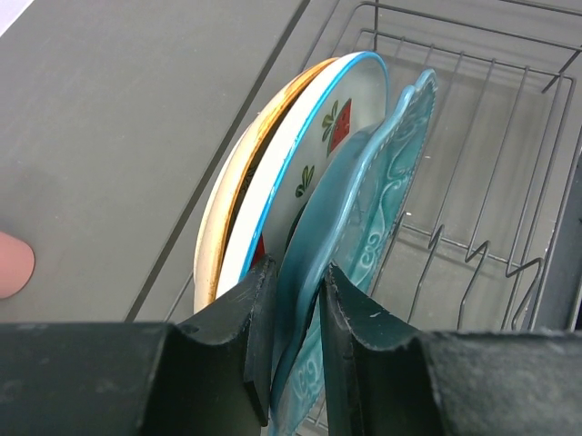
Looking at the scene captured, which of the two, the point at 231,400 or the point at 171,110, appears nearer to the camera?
the point at 231,400

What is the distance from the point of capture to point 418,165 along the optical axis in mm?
340

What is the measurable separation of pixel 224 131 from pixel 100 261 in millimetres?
182

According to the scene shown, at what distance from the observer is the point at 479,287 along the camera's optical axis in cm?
29.7

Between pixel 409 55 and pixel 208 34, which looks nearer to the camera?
pixel 409 55

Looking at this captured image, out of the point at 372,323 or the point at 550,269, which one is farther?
the point at 550,269

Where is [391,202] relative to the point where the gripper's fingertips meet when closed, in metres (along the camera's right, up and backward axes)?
(0.065, 0.030, -0.094)

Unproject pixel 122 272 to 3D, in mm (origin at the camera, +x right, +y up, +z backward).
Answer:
(-169, -52, -344)

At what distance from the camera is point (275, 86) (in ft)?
1.287

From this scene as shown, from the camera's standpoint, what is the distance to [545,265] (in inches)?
11.61

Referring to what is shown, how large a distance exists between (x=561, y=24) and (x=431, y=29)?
131mm

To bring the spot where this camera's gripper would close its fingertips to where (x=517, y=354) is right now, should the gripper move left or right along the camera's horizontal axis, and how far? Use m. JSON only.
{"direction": "right", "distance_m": 0.019}

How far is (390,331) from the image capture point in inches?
2.88

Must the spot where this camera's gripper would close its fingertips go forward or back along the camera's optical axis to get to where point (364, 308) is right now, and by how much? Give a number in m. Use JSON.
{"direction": "back", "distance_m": 0.060}

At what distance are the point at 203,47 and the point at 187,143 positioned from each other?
0.132 metres

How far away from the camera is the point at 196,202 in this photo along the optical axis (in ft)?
1.175

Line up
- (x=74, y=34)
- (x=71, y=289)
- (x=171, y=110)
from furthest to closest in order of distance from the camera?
(x=74, y=34)
(x=171, y=110)
(x=71, y=289)

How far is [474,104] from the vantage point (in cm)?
35.4

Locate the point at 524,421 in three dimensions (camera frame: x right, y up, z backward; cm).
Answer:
(1.9, -1.7, -2.9)

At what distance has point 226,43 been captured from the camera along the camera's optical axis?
422mm

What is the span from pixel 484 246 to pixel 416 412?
1.003 feet

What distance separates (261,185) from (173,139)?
29.7 centimetres

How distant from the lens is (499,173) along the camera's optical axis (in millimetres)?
327

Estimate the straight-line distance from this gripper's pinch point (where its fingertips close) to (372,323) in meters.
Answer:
0.073

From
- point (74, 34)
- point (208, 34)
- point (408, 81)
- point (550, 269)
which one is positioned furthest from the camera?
point (74, 34)

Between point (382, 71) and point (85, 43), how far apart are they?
435 millimetres

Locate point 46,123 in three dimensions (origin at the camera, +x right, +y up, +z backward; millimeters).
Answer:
(-296, 114, -418)
